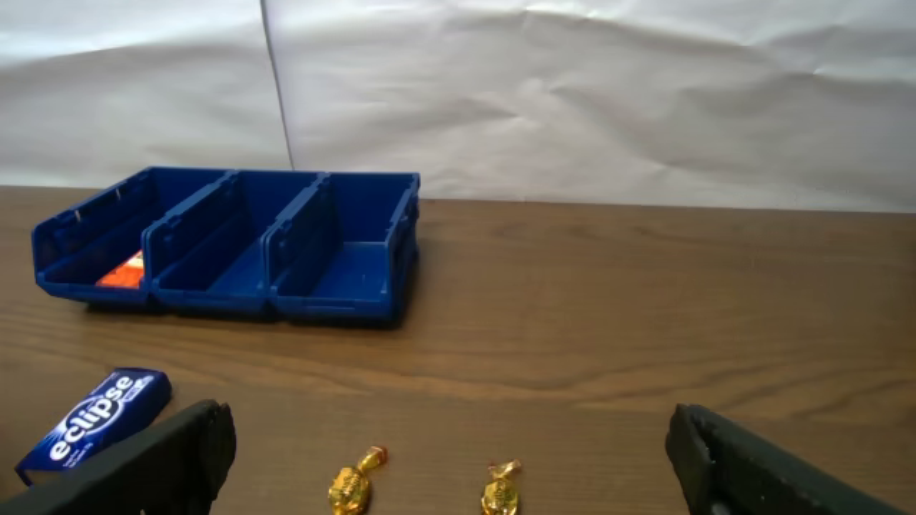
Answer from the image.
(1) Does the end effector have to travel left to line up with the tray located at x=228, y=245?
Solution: yep
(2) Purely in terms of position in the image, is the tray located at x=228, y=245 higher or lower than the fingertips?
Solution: higher
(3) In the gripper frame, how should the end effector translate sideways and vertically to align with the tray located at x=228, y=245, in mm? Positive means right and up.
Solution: (-226, -126)
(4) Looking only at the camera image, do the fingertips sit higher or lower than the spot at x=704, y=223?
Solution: lower
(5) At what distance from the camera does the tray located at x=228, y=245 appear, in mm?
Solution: 452
